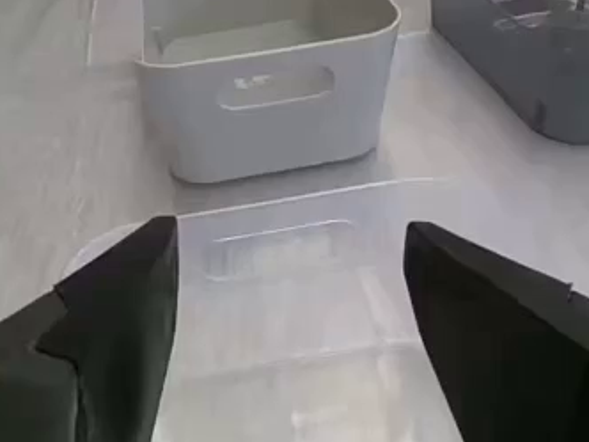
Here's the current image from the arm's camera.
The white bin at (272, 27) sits 37.8 cm from the gripper's fingertips.
